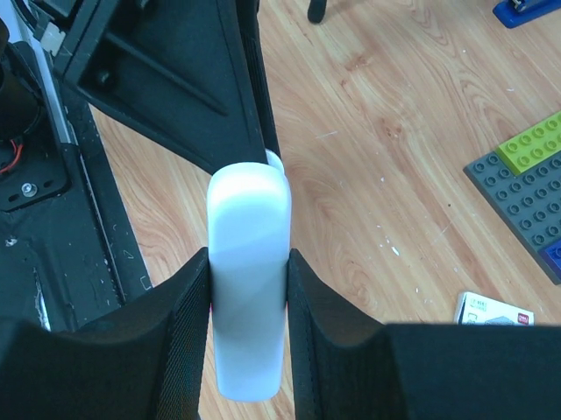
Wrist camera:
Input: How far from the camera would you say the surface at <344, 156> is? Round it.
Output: Roughly 37 centimeters from the viewpoint.
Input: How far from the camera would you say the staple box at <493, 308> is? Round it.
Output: Roughly 31 centimeters from the viewpoint.
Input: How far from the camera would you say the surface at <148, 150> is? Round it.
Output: Roughly 38 centimeters from the viewpoint.
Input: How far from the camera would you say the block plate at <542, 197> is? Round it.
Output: Roughly 35 centimeters from the viewpoint.
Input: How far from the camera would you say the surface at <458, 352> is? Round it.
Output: Roughly 3 centimeters from the viewpoint.
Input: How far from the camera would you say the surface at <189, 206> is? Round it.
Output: Roughly 36 centimeters from the viewpoint.
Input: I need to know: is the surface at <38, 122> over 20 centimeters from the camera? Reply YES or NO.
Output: YES
